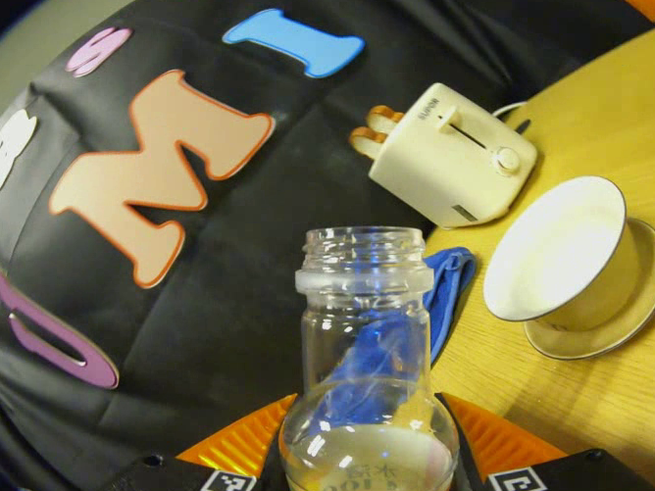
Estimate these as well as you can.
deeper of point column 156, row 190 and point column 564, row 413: Point column 156, row 190
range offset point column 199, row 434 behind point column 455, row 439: 35.8 centimetres
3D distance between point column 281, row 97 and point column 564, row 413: 55.6 centimetres
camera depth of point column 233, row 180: 44.7 centimetres
